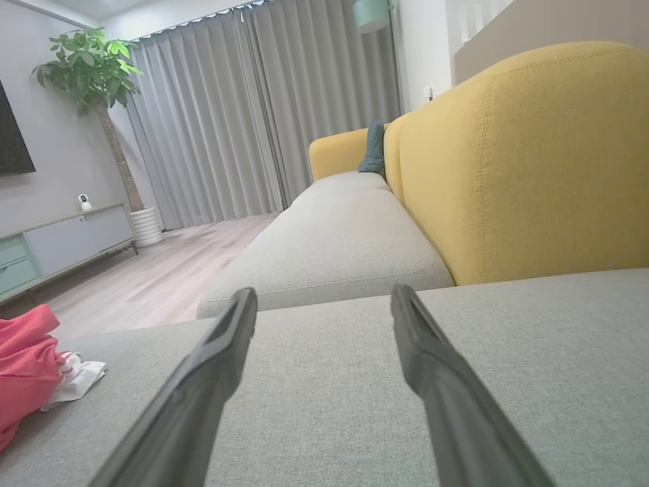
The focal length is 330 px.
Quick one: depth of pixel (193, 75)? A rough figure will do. Roughly 3.7 metres.
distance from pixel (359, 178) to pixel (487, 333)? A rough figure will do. Looks like 2.0 metres.
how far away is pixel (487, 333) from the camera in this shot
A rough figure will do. It's roughly 0.3 metres from the lens.
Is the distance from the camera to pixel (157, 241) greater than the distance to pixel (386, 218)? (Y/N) Y
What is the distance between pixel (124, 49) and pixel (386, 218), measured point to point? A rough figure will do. About 3.4 metres.
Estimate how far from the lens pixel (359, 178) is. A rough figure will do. Around 2.3 metres.
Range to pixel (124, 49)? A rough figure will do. It's about 3.1 metres away.
